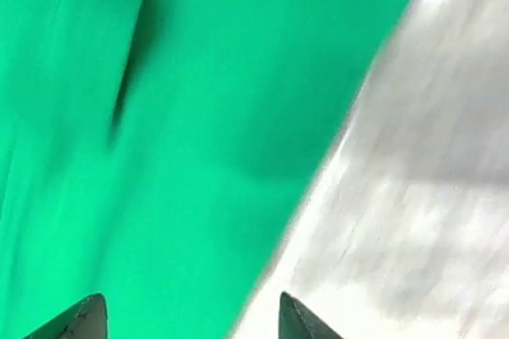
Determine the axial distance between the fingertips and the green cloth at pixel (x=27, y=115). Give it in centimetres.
8.9 cm
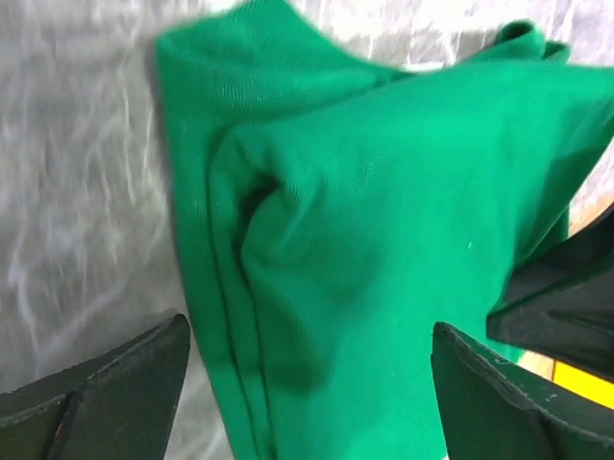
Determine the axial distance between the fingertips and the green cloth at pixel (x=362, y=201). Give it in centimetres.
3.2 cm
